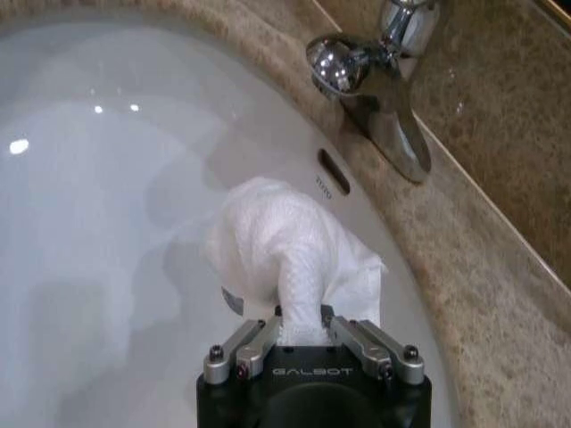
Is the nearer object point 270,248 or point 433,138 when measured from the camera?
point 270,248

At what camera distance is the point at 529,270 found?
25.7 centimetres

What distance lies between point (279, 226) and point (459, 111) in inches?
7.75

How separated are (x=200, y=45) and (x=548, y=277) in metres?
0.364

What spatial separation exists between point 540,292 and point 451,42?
18.2 centimetres

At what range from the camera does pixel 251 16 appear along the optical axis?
0.292m

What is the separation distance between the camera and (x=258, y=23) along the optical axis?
0.956ft

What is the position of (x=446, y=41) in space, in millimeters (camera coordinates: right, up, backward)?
(142, 120, -258)

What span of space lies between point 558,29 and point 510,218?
0.117 metres

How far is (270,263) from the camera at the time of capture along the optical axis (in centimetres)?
19.3

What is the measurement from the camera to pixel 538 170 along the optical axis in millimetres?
241

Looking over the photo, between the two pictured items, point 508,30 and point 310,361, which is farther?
point 508,30

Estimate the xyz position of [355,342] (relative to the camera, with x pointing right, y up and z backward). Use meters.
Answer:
(0.034, -0.047, -0.146)

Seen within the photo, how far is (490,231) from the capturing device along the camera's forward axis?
0.265 meters

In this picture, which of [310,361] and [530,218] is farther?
[530,218]

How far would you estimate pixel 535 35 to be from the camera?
219 millimetres

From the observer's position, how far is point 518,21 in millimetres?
223

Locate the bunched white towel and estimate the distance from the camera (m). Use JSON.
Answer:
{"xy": [285, 255], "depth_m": 0.186}
